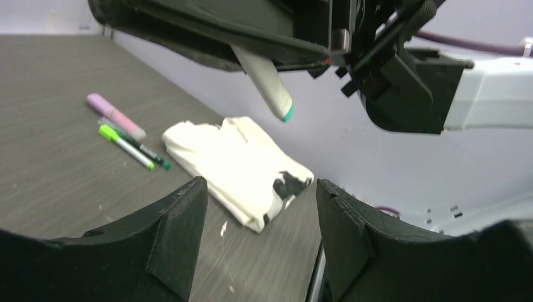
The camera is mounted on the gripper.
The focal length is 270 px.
After going 30 cm forward, am I still short of the pen at (106, 131)? Return a boolean. False
Left of the end effector or right of it, where's the pen at (106, 131)? Left.
